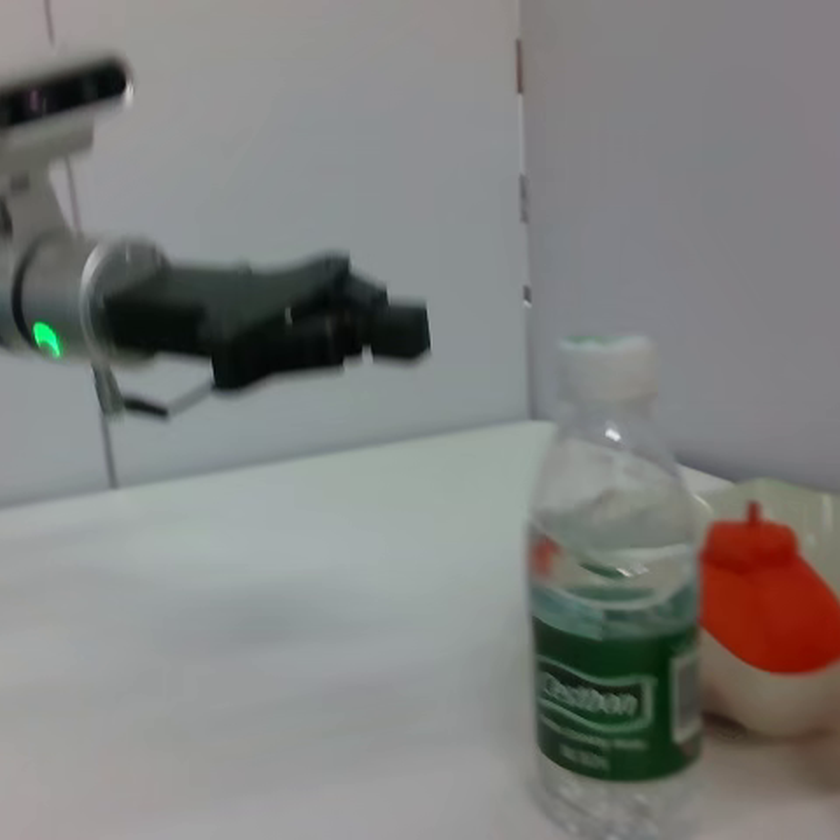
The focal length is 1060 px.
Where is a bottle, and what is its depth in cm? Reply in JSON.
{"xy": [611, 597], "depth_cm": 35.6}
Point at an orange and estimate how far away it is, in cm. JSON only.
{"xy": [769, 604], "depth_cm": 43.6}
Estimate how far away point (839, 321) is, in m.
0.686
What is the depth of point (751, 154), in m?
0.724
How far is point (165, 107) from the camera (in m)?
0.831
